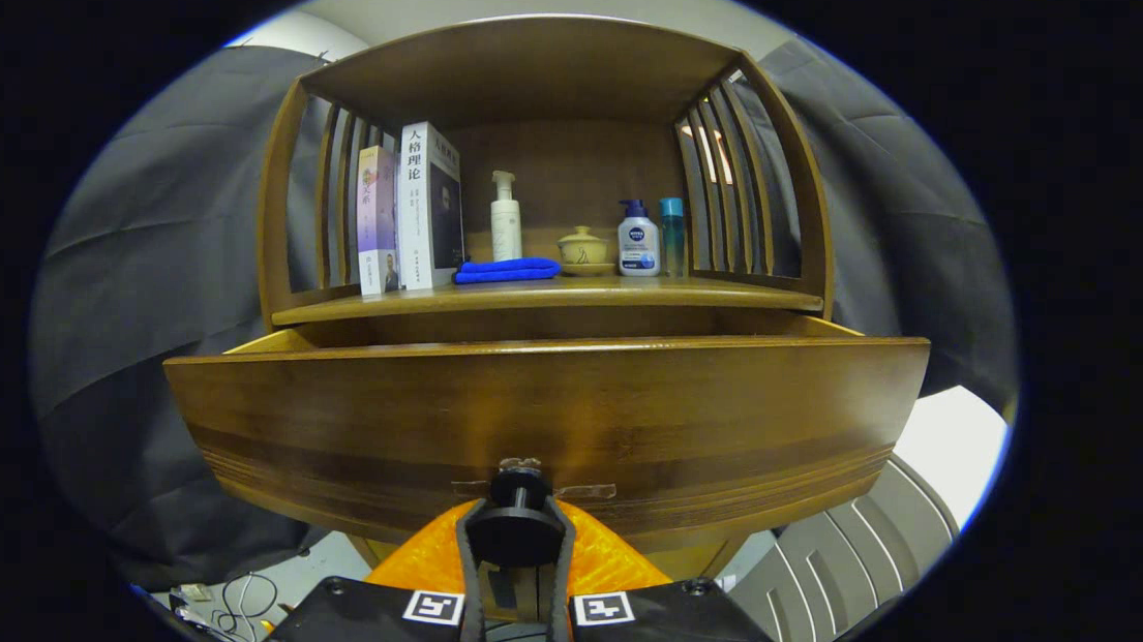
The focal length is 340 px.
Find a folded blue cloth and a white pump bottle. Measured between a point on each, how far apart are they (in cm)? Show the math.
Folded blue cloth: at (507, 270), depth ≈ 41.0 cm
White pump bottle: at (505, 218), depth ≈ 43.8 cm
Difference across the image ≈ 10.4 cm
Depth difference = 43.8 − 41.0 = 2.8 cm
Distance = √(difference across the image² + depth difference²) = √(10.4² + 2.8²) = 10.8 cm
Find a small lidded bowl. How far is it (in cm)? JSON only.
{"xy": [583, 249], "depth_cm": 43.0}
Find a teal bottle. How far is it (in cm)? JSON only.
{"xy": [671, 236], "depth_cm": 41.8}
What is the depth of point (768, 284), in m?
0.294
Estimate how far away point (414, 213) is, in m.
0.347
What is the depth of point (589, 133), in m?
0.455
